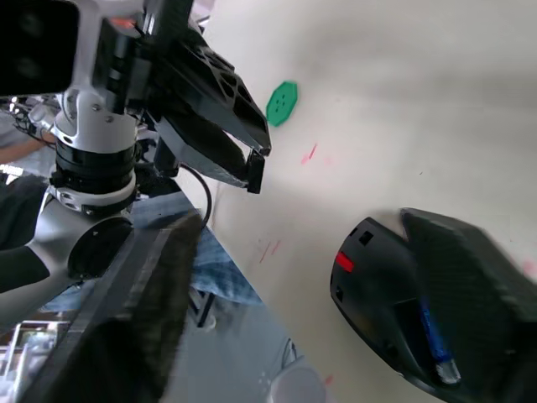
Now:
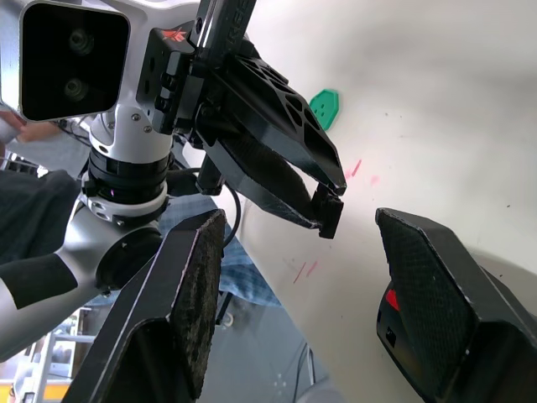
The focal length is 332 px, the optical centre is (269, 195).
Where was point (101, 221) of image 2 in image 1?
[71, 211]
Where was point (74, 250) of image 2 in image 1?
[45, 241]
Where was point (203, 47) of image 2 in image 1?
[149, 33]
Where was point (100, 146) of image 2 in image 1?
[64, 137]
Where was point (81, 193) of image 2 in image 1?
[50, 185]
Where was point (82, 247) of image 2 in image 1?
[53, 237]
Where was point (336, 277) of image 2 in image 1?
[297, 252]
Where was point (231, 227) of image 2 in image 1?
[202, 218]
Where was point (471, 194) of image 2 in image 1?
[407, 164]
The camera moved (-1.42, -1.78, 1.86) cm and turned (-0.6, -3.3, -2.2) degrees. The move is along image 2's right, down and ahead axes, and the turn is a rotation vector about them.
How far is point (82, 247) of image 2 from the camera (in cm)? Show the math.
In image 1: (53, 237)
Lens distortion: small
Corrected for the turn = (53, 237) rotated by (0.6, 3.3, 2.2) degrees = (78, 224)
Parallax in y = 224 - 247 = -23 px
Pixels from centre = 224 - 195 = 29 px
Depth = (focal length * move down - pixels from centre * move ahead) / parallax = (332 * (-1.78) - 29 * 1.86) / (-23) = (-590.96 - 53.94) / (-23) = -644.9 / (-23) = 28.0 cm
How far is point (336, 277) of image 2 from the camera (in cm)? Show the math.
In image 1: (297, 252)
Lens distortion: small
Corrected for the turn = (297, 252) rotated by (0.6, 3.3, 2.2) degrees = (314, 250)
Parallax in y = 250 - 277 = -27 px
Pixels from centre = 250 - 195 = 55 px
Depth = (focal length * move down - pixels from centre * move ahead) / parallax = (332 * (-1.78) - 55 * 1.86) / (-27) = (-590.96 - 102.3) / (-27) = -693.26 / (-27) = 25.7 cm
